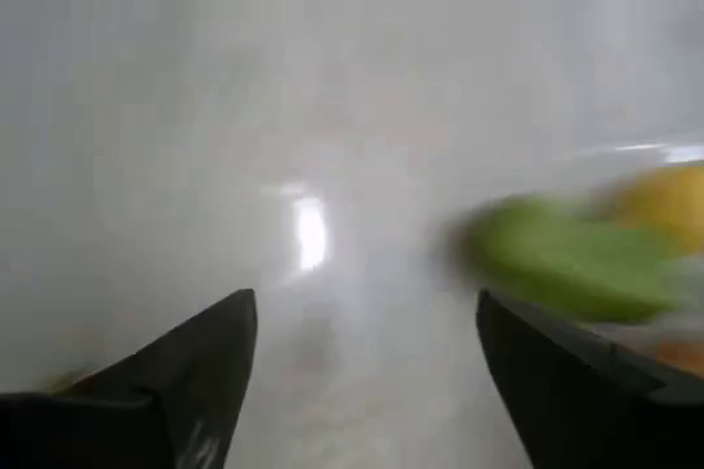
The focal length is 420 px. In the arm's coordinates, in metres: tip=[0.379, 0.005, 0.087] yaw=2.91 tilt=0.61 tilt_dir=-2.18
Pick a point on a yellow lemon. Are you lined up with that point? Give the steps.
Yellow lemon: at (681, 201)
Where the gripper would land if lowered straight down: (303, 315)
Offset right in the image ≈ 0.185 m
Offset up in the image ≈ 0.057 m
Image right, in the arm's axes = (cos(yaw), sin(yaw)) = (cos(2.91), sin(2.91)) = (-0.973, 0.230)
Image up, in the arm's axes = (-sin(yaw), cos(yaw)) = (-0.230, -0.973)
Move = offset right · image right + offset up · image up = 0.185 · (-0.973, 0.230) + 0.057 · (-0.230, -0.973) = (-0.193, -0.013) m
New position = tip + move = (0.379, 0.005) + (-0.193, -0.013) = (0.186, -0.008) m
Distance to move = √((-0.193)² + (-0.013)²) = 0.193 m
Lined up (within 0.02 m)? 0.193 ≥ 0.02, so no
